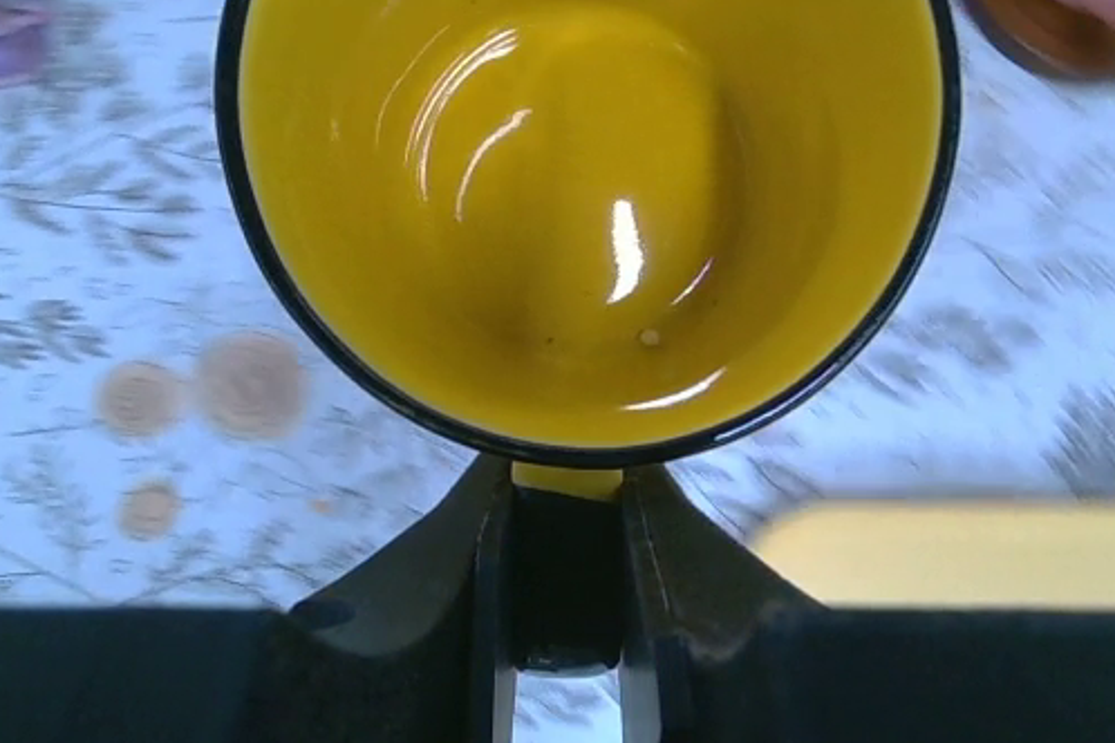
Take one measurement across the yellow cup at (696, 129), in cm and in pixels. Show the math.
Physical size: about 8.8 cm
Opposite edges: (218, 129), (957, 129)
Size in pixels = 957 - 218 = 739 px
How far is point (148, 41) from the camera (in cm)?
31.9
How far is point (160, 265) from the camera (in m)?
0.309
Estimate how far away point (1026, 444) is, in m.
0.302
